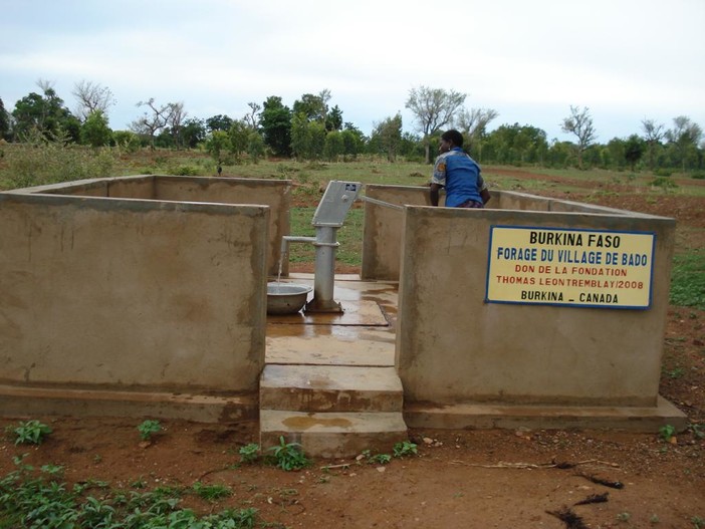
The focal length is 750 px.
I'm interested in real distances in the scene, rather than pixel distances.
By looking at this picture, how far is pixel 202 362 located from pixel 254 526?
1.35 metres

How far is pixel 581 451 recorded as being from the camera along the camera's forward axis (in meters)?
4.33

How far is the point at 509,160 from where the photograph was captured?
5084 cm

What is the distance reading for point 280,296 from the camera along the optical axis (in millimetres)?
6090

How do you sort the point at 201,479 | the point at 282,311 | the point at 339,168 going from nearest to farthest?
1. the point at 201,479
2. the point at 282,311
3. the point at 339,168

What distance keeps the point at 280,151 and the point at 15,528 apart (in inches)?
1747

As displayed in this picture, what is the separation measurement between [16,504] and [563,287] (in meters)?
3.21

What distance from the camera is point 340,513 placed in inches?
141

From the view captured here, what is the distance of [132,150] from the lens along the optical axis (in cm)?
3588

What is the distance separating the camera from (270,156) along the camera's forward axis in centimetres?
4572

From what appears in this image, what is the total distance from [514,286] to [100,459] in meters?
2.58

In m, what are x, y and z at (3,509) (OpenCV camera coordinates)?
(-1.64, 1.15, 3.54)

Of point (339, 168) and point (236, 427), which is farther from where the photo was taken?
point (339, 168)

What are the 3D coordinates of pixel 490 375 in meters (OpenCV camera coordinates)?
(0.85, 0.69, 4.61)

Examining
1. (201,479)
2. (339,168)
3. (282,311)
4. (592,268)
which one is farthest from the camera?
(339,168)

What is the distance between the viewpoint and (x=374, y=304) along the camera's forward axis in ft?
22.4

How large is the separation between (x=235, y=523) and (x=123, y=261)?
5.97 feet

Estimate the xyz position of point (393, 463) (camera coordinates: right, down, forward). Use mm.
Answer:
(221, 1079, 4070)

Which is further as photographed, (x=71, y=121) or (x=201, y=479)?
(x=71, y=121)

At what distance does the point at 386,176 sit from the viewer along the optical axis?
27.8 metres

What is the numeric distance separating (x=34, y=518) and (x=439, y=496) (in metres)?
1.91

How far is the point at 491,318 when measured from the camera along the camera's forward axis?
4.58 m

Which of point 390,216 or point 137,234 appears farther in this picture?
point 390,216
